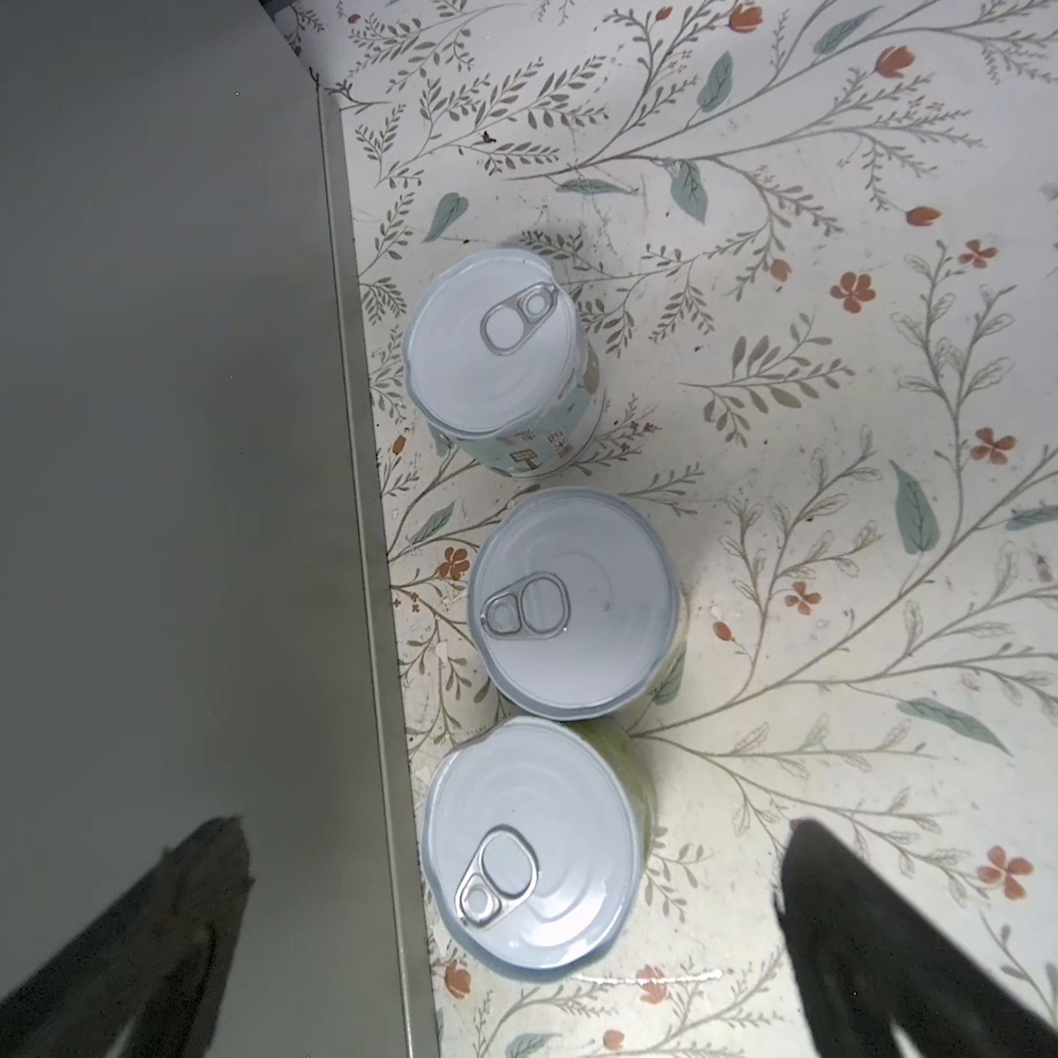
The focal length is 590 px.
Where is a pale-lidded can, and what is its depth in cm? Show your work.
Location: (500, 365)
Opposite edges: (427, 418), (580, 319)
Apparent size = sqrt((580 - 427)^2 + (418 - 319)^2) = 182 px
Actual size: about 7.0 cm
Distance = focal length * actual size / apparent size = 590 * 7.0 / 182 = 22.7 cm
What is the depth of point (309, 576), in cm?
24.7
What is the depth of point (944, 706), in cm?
21.5
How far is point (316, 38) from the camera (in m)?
0.396
